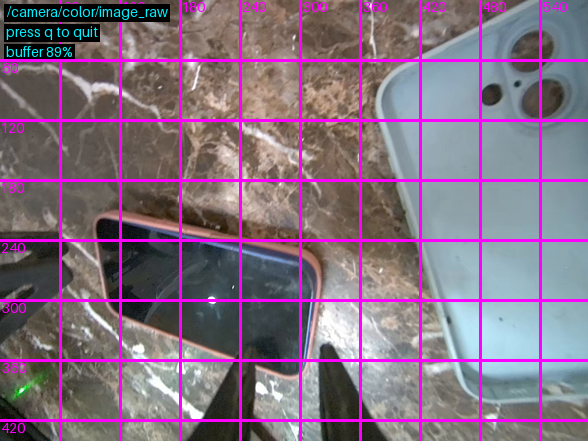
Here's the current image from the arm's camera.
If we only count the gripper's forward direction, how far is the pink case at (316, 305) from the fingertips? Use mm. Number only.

38

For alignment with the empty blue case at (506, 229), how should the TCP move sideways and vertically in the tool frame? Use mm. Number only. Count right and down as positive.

(+97, -35)

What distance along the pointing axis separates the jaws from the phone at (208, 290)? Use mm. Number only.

55

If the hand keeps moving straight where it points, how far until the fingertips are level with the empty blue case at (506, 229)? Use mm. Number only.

32

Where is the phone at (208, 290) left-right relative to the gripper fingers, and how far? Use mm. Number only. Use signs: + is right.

-46

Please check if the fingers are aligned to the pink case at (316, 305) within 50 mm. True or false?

True.

